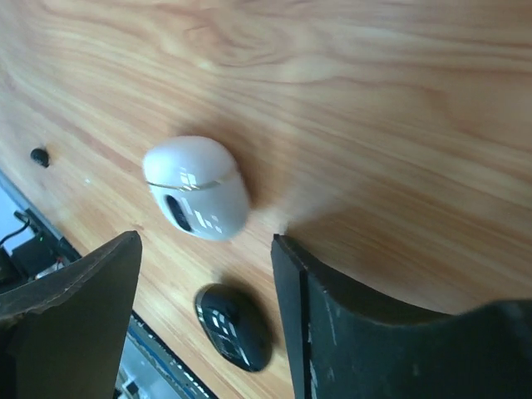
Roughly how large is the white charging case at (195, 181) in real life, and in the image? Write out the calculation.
Real size ≈ 4.5 cm
Edges: (174, 138), (224, 239)
Size in the image = √((224 − 174)² + (239 − 138)²) = 113 px
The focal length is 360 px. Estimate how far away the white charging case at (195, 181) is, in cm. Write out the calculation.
Depth = focal length × real size / size in the image = 360 × 4.5 / 113 = 14.3 cm
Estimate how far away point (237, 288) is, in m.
0.20
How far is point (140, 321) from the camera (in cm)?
48.2
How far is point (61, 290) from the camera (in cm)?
8.6
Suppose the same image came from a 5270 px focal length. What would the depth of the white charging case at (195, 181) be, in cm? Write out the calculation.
Depth = focal length × real size / size in the image = 5270 × 4.5 / 113 = 209.9 cm
